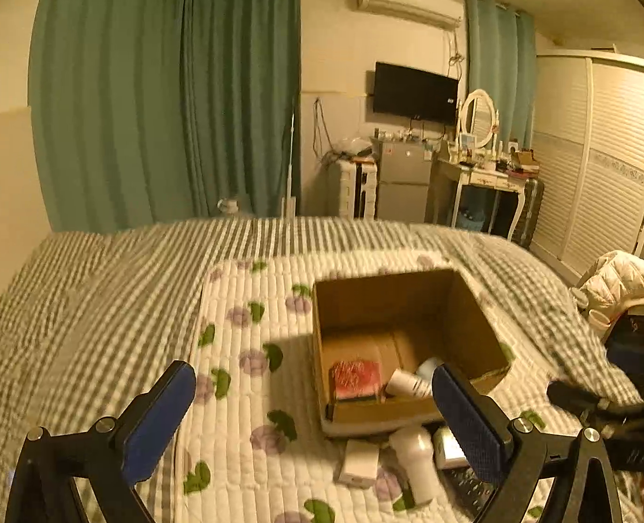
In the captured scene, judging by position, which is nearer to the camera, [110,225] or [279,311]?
[279,311]

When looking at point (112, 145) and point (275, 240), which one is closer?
point (275, 240)

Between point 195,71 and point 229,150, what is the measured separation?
773mm

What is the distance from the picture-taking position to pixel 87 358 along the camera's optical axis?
0.27 meters

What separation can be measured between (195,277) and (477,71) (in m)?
2.73

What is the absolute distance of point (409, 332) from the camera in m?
0.45

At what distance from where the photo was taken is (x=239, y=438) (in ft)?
0.92

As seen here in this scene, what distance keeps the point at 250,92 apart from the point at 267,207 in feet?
3.28

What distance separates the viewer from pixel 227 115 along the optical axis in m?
2.04

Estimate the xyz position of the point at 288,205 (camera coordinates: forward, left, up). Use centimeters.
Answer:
(234.6, 27.2, 46.0)

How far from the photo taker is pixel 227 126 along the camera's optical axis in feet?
6.83

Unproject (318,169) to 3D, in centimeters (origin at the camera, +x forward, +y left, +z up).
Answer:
(228.5, 2.4, 75.1)

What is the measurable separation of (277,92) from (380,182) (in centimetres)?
109.8

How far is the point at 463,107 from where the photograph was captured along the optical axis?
79.00 inches

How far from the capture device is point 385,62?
184.1cm

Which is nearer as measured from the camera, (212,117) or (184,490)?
(184,490)

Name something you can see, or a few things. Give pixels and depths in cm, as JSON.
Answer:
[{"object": "red packet", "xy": [356, 376], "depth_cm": 37.6}, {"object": "quilted bed", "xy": [240, 430], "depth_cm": 28.9}, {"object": "cardboard box", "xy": [399, 299], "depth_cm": 43.1}]

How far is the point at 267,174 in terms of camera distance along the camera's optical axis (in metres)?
2.31
